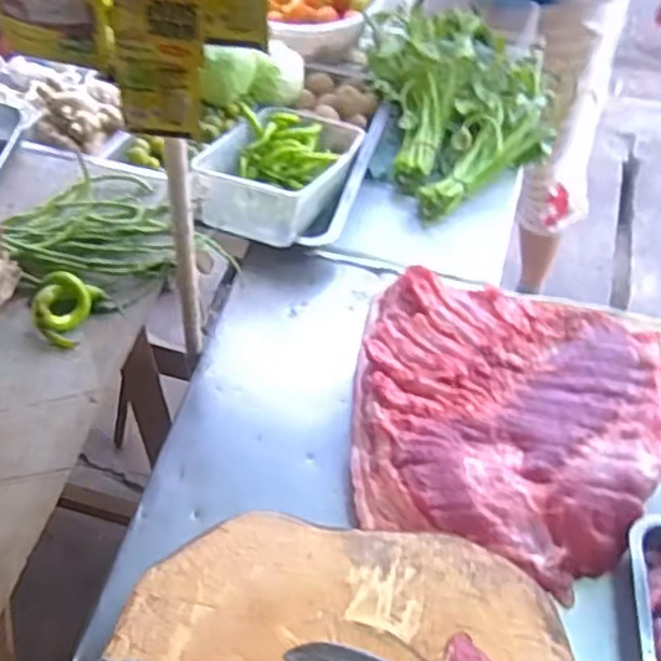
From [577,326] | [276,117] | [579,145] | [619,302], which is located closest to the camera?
[577,326]

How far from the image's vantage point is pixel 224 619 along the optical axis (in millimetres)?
619

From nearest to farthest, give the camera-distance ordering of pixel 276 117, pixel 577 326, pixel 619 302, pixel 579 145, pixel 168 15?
pixel 168 15, pixel 577 326, pixel 276 117, pixel 579 145, pixel 619 302

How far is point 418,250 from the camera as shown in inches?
42.10

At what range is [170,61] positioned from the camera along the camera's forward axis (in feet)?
1.80

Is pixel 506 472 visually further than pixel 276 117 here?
No

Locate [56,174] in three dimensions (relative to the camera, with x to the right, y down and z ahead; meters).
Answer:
(-0.333, -0.186, 0.873)

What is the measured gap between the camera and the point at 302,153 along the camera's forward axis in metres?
1.04

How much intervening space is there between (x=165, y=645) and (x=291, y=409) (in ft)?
1.11

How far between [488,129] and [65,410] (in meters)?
0.73

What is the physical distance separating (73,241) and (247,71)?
0.41 m

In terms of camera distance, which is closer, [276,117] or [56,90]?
[56,90]

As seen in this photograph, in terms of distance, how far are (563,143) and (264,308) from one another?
915 mm

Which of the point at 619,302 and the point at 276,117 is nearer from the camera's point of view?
the point at 276,117

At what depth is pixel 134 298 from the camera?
76.0 centimetres

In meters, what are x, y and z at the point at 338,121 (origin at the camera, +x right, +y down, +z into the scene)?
(0.005, -0.302, 1.127)

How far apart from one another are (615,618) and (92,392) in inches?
22.68

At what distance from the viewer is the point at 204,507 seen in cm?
78.5

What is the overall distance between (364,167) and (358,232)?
90mm

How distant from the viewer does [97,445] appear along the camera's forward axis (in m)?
1.63

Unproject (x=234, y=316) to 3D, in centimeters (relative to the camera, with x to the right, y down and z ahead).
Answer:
(-12.8, -1.6, 95.0)

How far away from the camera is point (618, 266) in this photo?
214.7 cm

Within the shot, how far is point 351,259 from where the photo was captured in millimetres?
1055
